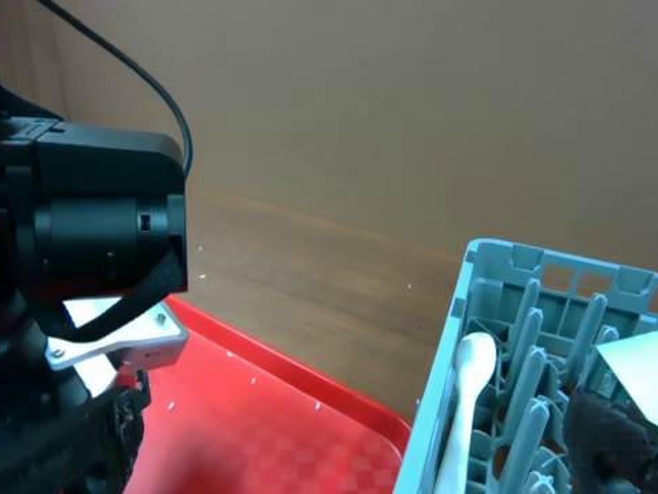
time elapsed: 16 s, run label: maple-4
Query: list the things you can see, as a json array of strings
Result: ["black gripper", "black cable", "red tray", "light blue dish rack", "white spoon", "wooden surface"]
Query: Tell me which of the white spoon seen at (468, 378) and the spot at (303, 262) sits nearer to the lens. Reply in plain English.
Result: Pretty sure it's the white spoon seen at (468, 378).
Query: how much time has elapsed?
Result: 16 s
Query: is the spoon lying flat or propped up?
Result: it's propped up in the rack with its bowl end at the top.
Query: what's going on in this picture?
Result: a black robot gripper is seen over a wooden surface with a red tray and a light blue dish rack that has a white spoon in it.
